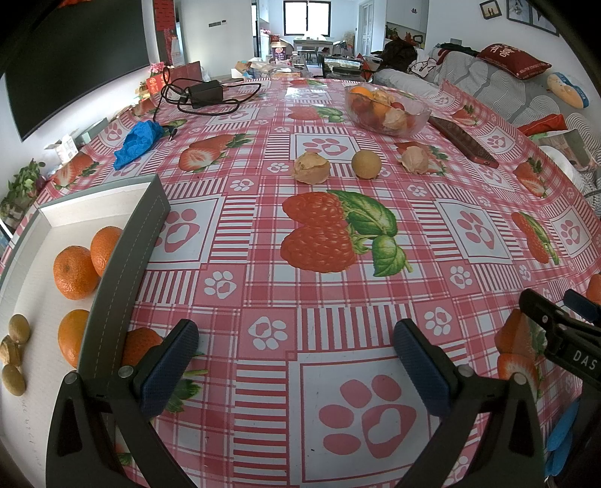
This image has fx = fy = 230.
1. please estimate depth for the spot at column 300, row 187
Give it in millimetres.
180
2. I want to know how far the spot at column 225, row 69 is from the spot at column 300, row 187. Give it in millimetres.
4825
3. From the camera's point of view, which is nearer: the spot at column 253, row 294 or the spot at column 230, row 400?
spot at column 230, row 400
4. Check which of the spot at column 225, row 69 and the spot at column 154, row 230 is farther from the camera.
spot at column 225, row 69
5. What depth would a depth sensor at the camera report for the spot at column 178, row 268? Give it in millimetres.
134
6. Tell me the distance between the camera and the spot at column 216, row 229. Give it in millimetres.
153
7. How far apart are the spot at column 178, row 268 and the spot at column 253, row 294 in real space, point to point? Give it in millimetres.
54
